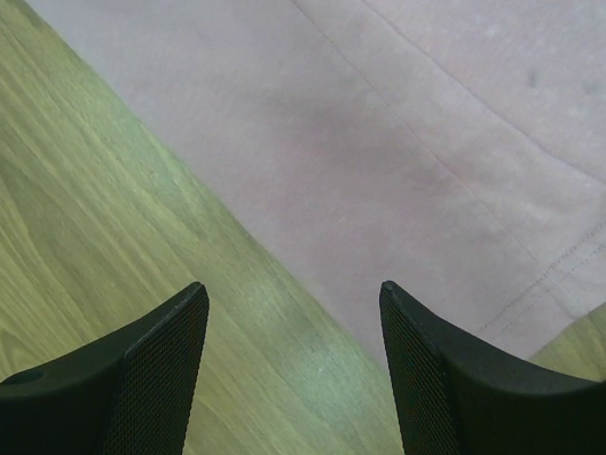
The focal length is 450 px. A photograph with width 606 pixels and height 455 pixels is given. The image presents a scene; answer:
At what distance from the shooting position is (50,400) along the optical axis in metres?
0.062

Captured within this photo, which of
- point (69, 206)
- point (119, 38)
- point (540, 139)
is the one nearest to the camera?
point (540, 139)

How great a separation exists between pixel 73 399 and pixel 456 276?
0.177 meters

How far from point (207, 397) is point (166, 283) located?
6.5cm

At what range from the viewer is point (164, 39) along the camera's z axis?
0.702 ft

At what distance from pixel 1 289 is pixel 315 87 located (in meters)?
0.207

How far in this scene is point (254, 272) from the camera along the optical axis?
0.226m

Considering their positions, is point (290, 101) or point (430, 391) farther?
point (290, 101)

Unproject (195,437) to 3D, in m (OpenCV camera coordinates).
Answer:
(-0.060, 0.116, 0.246)

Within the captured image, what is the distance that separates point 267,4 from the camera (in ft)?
0.673

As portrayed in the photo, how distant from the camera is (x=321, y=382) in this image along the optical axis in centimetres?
22.9

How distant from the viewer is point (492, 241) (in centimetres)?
20.4

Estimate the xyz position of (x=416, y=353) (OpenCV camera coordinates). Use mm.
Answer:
(26, 29, 102)

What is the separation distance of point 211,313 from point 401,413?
0.135 m

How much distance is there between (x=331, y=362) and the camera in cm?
22.7

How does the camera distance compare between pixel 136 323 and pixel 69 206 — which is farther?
pixel 69 206

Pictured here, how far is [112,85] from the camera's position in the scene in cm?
22.1

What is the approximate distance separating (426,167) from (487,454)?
0.157 m

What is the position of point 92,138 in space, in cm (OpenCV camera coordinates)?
(-10.8, -4.6, 23.1)

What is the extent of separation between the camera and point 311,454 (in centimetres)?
23.6

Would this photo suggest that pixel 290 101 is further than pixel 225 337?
No

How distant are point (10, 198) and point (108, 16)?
11.1cm

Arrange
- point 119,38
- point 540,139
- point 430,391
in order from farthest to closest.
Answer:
point 119,38 → point 540,139 → point 430,391
